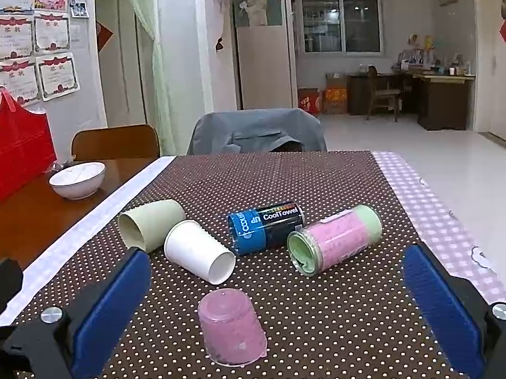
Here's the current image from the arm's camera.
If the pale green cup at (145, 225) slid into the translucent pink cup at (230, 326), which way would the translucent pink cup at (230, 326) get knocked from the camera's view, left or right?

right

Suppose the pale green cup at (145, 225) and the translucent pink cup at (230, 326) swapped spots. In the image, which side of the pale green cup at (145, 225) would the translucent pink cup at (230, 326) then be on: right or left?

left

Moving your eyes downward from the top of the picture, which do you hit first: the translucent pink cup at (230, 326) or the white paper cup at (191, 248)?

the white paper cup

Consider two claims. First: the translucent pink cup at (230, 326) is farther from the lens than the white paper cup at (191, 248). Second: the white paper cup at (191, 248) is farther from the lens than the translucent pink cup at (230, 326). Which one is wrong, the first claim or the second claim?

the first claim

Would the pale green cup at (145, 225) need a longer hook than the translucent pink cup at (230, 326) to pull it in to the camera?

yes

